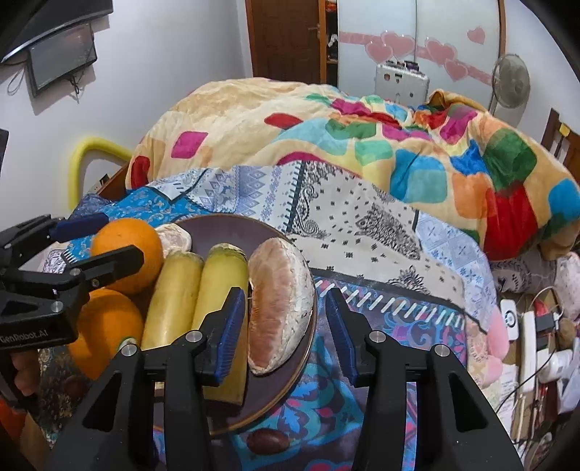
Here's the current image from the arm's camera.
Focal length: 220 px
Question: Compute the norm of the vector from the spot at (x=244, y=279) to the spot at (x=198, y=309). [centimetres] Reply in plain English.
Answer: Looks like 4.0 cm.

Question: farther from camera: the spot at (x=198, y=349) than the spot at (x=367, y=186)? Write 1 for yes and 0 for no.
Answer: 0

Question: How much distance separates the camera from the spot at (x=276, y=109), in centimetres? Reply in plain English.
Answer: Depth: 52.7 cm.

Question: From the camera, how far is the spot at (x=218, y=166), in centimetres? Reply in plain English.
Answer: Depth: 41.4 cm.

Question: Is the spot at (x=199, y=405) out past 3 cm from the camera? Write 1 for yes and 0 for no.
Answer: 1

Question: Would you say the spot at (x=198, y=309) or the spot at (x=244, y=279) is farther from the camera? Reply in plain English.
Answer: The spot at (x=244, y=279) is more distant.

